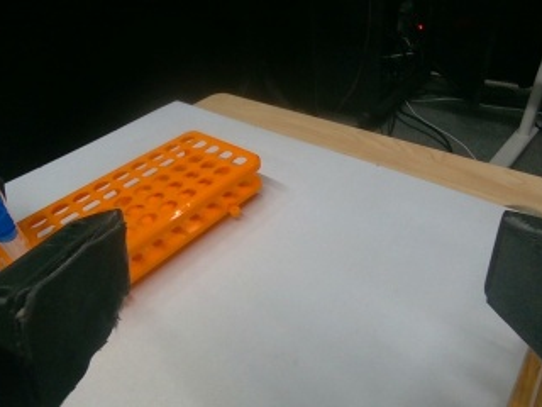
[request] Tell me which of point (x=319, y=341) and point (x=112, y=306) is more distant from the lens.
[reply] Point (x=319, y=341).
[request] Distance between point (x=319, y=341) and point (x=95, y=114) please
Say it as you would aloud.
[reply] Forty-three inches.
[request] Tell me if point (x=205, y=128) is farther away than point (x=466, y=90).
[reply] No.
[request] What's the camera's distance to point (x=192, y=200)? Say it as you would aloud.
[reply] Thirteen inches.
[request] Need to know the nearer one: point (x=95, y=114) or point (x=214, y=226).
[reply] Point (x=214, y=226).
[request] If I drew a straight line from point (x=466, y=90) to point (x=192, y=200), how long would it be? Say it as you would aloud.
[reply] Sixty-five inches.
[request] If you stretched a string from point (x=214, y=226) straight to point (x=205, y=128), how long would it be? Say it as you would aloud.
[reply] Nine inches.
